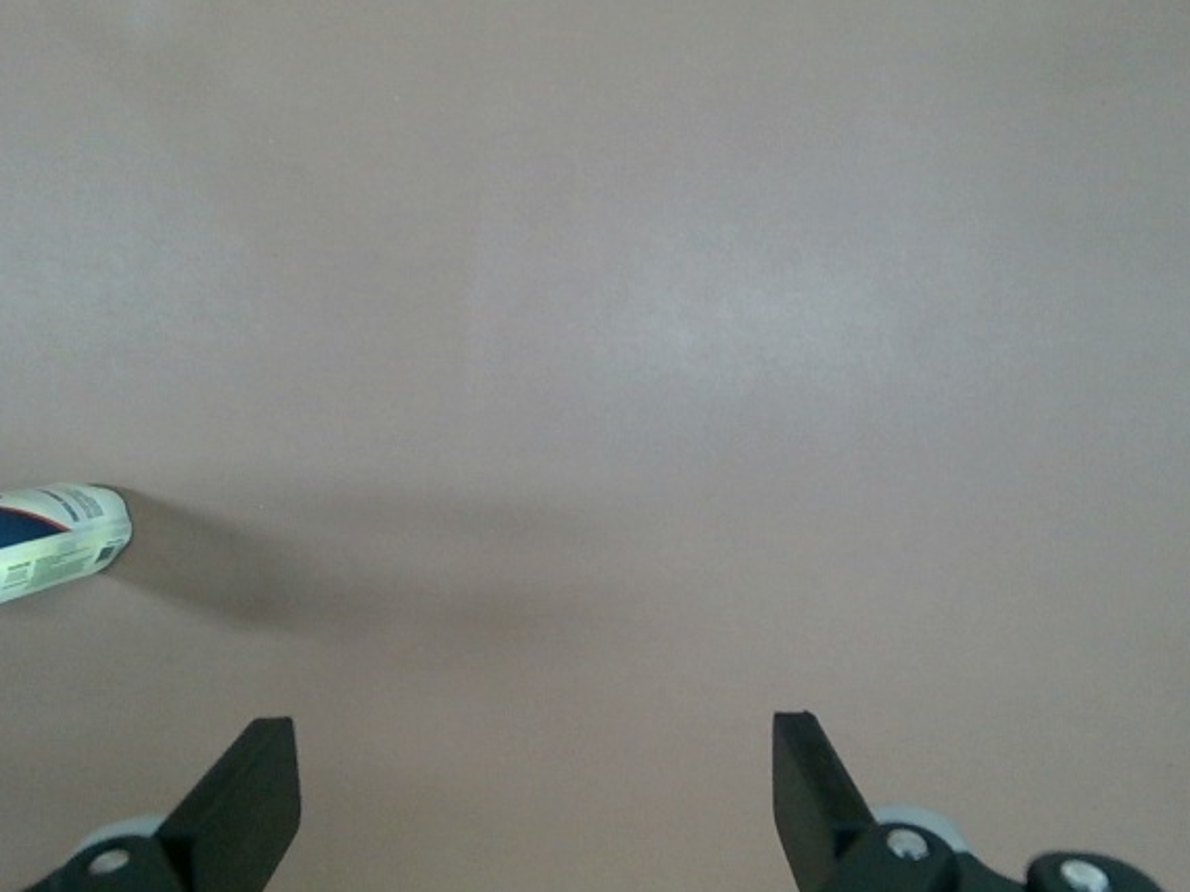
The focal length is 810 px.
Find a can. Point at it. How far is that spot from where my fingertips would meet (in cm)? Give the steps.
Where the fingertips would meet: pixel (536, 729), depth: about 16.4 cm
Can: pixel (21, 542), depth: about 53.2 cm
Forward = object depth - fingertip depth = 53.2 - 16.4 = 36.8 cm
Right of the fingertips: about -36.6 cm
Down from the fingertips: about 1.1 cm
Distance = sqrt(forward^2 + right^2 + down^2) = sqrt(36.8^2 + (-36.6)^2 + 1.1^2) = 51.9 cm
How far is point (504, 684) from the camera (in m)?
0.650
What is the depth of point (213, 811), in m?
0.117
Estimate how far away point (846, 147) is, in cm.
61.8
